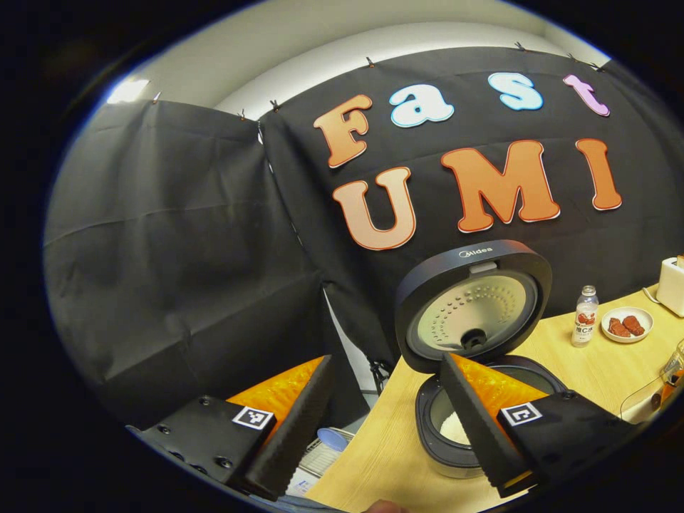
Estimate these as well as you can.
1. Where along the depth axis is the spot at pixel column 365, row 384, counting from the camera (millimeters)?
The spot at pixel column 365, row 384 sits about 1239 millimeters away.
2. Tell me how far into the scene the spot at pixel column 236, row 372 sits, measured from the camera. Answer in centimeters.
Looks like 56.8 centimeters.
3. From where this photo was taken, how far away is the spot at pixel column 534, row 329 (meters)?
Estimated at 0.491 meters.
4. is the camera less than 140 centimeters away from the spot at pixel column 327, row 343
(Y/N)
Y
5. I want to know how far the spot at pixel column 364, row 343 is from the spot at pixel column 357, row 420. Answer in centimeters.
About 67.0 centimeters apart.
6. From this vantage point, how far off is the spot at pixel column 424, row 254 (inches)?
Depth: 30.5 inches.
